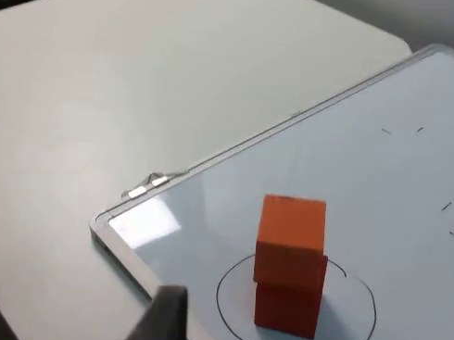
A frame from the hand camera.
Measured across, the orange foam cube at pixel (290,240) comes to 4.7 cm.
When the orange foam cube at pixel (290,240) and the whiteboard at pixel (403,154) are compared by distance to the camera, the closer is the orange foam cube.
The overall length of the orange foam cube at pixel (290,240) works out to 6.9 cm.
A straight line from the orange foam cube at pixel (290,240) to the whiteboard at pixel (403,154) would be 29.9 cm long.
